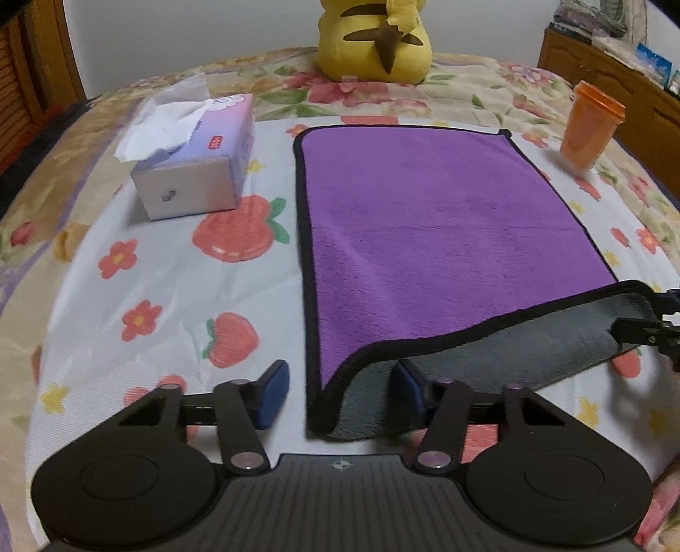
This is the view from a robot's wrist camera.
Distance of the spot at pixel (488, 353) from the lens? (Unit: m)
About 0.160 meters from the camera.

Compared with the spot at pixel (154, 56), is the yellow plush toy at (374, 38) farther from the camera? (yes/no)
no

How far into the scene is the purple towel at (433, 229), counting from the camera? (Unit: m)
Around 0.240 meters.

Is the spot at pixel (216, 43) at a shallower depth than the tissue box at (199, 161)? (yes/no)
no

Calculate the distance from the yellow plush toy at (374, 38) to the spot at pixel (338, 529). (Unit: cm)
About 62.3 centimeters apart.

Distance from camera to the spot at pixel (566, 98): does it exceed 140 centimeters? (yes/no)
no

